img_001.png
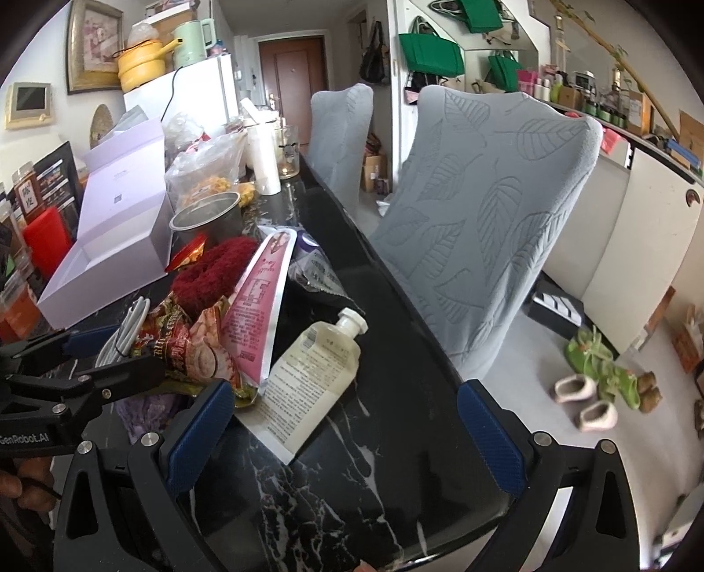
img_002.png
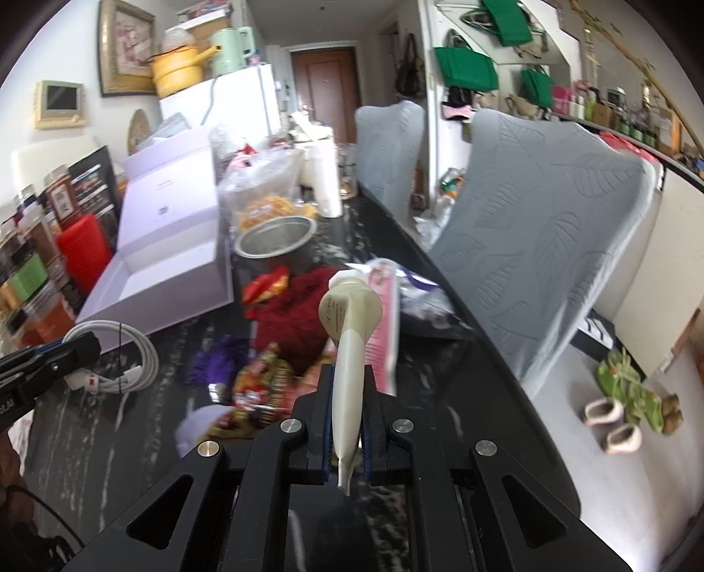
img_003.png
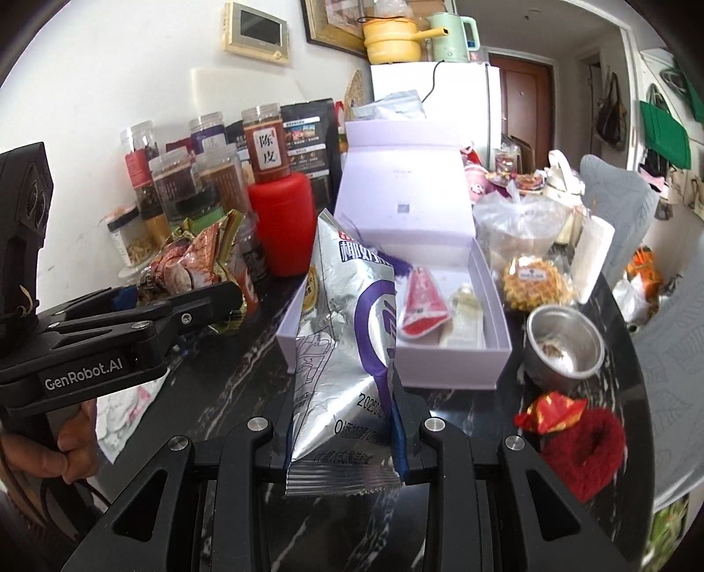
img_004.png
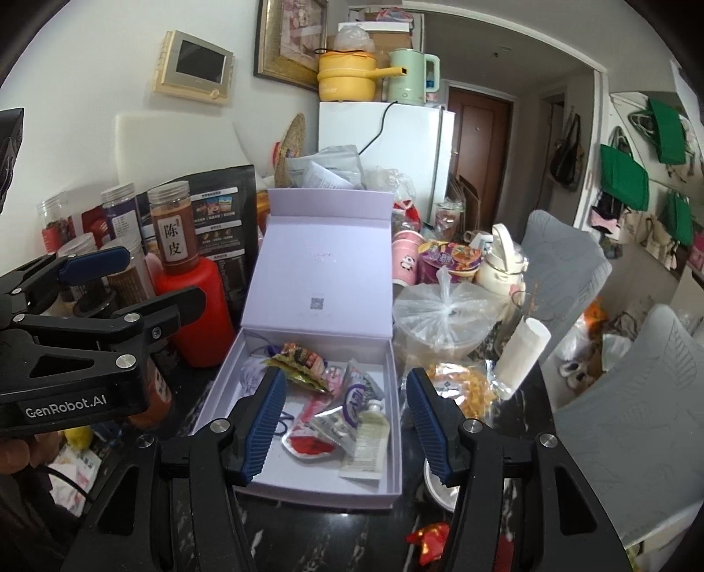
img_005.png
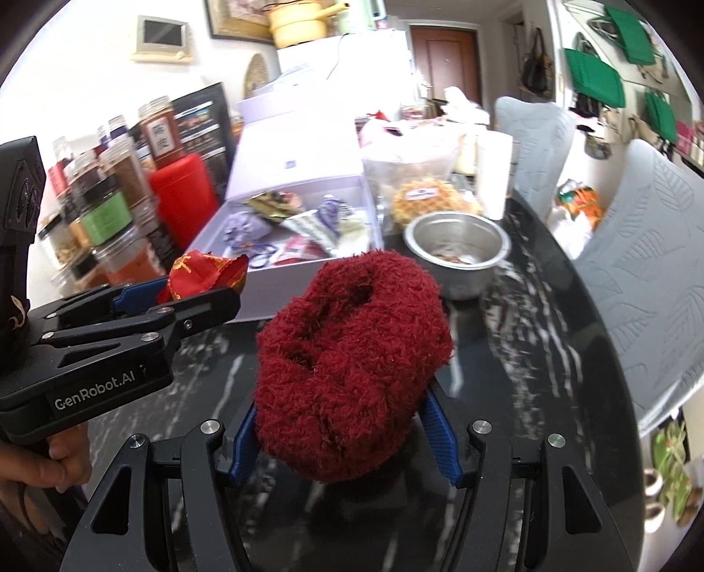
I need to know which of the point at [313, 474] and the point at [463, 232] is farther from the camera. The point at [463, 232].
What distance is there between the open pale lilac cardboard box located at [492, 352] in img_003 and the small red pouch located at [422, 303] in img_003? 12.8 centimetres.
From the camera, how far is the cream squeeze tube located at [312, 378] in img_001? 15.9 centimetres.
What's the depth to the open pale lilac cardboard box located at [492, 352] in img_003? 20.5 centimetres.
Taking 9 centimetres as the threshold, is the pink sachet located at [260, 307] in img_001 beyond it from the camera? Yes.
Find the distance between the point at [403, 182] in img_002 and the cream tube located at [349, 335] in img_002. 66.4 centimetres.
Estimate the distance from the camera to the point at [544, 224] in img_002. 34.7 centimetres.
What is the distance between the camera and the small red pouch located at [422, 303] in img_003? 32.2 centimetres.
